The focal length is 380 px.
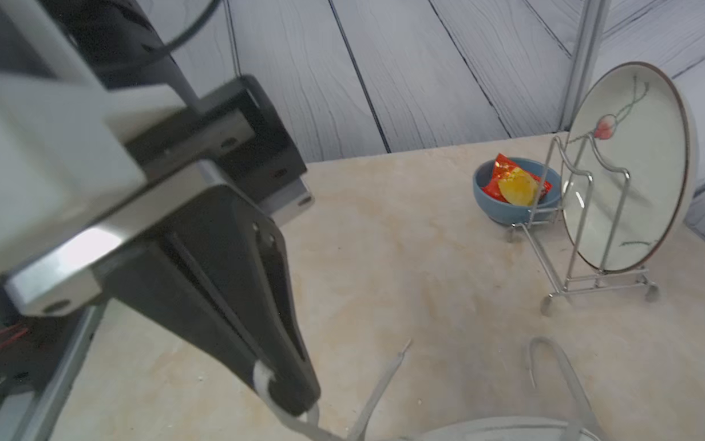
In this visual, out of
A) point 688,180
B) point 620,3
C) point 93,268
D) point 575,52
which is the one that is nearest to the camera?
point 93,268

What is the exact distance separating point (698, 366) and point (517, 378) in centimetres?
16.9

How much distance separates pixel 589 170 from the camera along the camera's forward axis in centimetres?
36.5

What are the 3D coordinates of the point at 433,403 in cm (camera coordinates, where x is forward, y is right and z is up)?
(30.7, 7.0, -14.6)

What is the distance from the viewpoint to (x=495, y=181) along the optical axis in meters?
0.481

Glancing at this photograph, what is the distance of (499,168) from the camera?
49.6 cm

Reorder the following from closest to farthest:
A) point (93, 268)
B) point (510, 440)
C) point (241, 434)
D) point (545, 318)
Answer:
point (93, 268) < point (510, 440) < point (241, 434) < point (545, 318)

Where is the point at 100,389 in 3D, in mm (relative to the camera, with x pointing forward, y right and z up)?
(372, -218, -142)

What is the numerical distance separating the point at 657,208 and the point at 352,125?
504mm

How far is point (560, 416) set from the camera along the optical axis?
27.8cm

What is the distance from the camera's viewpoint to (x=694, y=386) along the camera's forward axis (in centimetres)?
27.5

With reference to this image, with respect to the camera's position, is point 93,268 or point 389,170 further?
point 389,170

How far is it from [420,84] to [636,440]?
0.567 m

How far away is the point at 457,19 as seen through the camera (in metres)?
0.627

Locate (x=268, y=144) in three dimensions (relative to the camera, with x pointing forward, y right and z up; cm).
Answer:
(15.3, -2.9, 2.5)

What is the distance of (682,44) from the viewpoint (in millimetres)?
457

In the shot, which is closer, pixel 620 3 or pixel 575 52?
pixel 620 3

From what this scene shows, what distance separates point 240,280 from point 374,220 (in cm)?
38.3

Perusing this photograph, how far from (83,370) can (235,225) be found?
357 mm

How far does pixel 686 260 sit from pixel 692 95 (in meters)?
0.207

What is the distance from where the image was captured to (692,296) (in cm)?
34.4

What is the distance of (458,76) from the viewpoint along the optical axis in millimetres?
667

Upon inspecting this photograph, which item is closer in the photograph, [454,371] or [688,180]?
[688,180]
